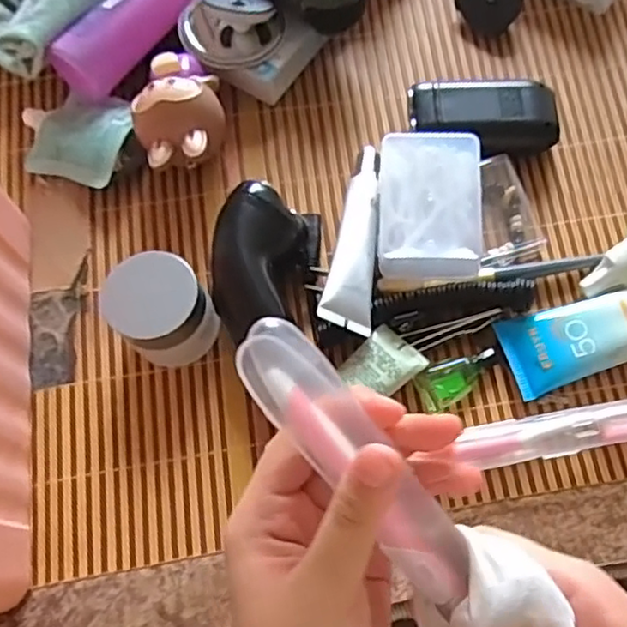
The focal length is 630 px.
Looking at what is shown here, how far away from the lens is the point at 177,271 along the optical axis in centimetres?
37.4

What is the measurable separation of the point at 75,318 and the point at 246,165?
0.484ft

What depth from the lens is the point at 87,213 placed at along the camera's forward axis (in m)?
0.451

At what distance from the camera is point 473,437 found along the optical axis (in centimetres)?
34.3

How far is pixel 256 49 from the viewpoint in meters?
0.465

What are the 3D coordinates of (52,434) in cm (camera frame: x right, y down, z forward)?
(-15.0, 7.4, 38.9)

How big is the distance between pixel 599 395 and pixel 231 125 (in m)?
0.302

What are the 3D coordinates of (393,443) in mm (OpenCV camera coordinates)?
(29, 47, 223)

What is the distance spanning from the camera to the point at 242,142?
0.457 m

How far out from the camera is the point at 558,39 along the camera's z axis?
1.511 ft

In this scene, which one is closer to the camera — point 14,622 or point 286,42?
point 14,622

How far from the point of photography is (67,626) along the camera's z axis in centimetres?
33.7

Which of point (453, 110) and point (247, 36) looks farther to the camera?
point (247, 36)

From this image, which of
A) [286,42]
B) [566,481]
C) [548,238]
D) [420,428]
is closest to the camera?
[420,428]

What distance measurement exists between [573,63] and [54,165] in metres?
0.357

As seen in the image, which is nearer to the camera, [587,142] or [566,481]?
[566,481]

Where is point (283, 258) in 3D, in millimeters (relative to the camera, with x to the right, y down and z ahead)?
(-15, -30, 387)

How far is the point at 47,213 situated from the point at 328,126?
192 mm

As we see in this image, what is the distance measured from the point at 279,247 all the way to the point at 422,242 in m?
0.083

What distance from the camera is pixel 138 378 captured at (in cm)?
39.9

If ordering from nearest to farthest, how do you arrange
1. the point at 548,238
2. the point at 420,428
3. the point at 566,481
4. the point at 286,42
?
the point at 420,428, the point at 566,481, the point at 548,238, the point at 286,42

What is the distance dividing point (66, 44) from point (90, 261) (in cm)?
13.4

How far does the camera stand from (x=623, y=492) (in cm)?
32.6
